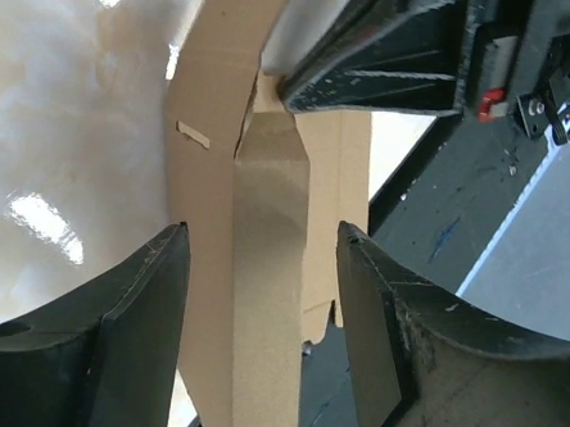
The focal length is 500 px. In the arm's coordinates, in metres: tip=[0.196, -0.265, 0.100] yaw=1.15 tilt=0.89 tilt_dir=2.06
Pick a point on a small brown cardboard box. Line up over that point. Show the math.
Small brown cardboard box: pixel (261, 219)
Where the gripper would land: (248, 231)
Gap right in the image ≈ 0.003 m
Gap up in the image ≈ 0.003 m
Image right, in the arm's axes = (cos(yaw), sin(yaw)) = (cos(1.15), sin(1.15)) = (0.408, 0.913)
Image up, in the arm's axes = (-sin(yaw), cos(yaw)) = (-0.913, 0.408)
Move = gap right · image right + gap up · image up = 0.003 · (0.408, 0.913) + 0.003 · (-0.913, 0.408) = (-0.002, 0.004) m
New position = tip + move = (0.196, -0.265) + (-0.002, 0.004) = (0.194, -0.261) m
Length of the move = √((-0.002)² + 0.004²) = 0.004 m
Lined up before moving (within 0.02 m)? 0.004 < 0.02, so yes
